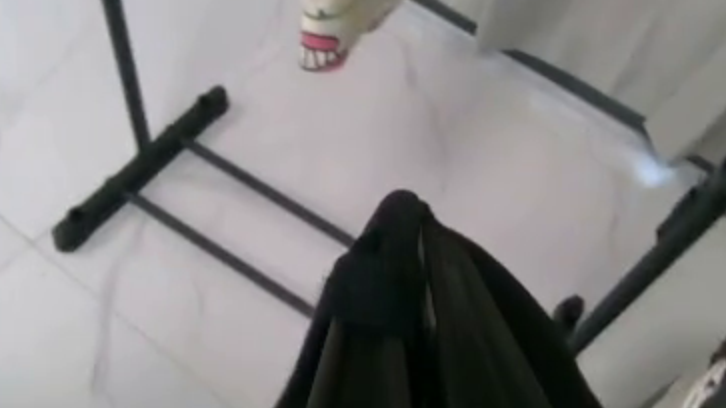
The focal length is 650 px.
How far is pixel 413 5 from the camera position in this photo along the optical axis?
4.558 ft

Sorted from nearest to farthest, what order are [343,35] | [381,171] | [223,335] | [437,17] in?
1. [343,35]
2. [223,335]
3. [381,171]
4. [437,17]

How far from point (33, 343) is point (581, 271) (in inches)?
33.77

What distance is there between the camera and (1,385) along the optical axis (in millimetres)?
856

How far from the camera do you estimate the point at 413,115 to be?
4.028 feet

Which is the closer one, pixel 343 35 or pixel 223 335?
pixel 343 35

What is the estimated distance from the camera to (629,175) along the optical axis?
1.21 m

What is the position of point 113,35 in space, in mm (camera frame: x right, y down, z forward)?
(-326, -218, 856)

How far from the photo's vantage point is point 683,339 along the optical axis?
1.03 meters

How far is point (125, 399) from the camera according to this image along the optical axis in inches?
34.15

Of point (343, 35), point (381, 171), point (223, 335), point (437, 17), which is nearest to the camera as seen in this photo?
point (343, 35)

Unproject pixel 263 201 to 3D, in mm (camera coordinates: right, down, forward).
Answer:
(-167, -3, 1080)

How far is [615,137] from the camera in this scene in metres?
1.26

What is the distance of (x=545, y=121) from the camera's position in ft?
4.14

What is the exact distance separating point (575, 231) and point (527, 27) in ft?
1.38

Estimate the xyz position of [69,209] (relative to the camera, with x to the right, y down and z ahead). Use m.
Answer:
(-0.471, 0.009, 1.028)

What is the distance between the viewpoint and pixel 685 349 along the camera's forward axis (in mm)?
1021

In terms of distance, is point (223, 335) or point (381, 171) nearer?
point (223, 335)

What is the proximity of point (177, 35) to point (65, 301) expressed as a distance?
1.901ft

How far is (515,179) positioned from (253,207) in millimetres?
466

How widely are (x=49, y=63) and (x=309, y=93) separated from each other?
0.47m

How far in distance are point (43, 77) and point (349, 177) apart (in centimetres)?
58.1

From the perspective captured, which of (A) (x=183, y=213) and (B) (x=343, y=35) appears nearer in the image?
(B) (x=343, y=35)
